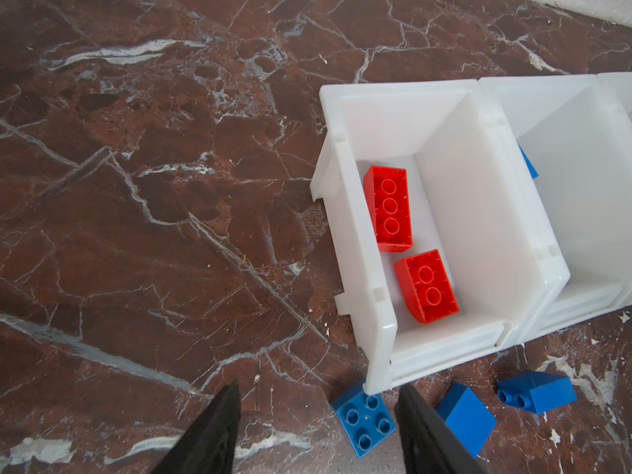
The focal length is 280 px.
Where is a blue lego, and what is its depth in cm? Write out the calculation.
Pixel: (365, 418)
Endpoints: (343, 429), (386, 406)
Span in pixels = sqrt((386 - 343)^2 + (429 - 406)^2) = 49 px
Physical span ≈ 3.3 cm
Distance from the camera = focal length * physical span / span in pixels = 280 * 3.3 / 49 = 18.9 cm
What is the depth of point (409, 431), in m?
0.083
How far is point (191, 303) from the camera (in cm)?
20.0
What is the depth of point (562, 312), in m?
0.210
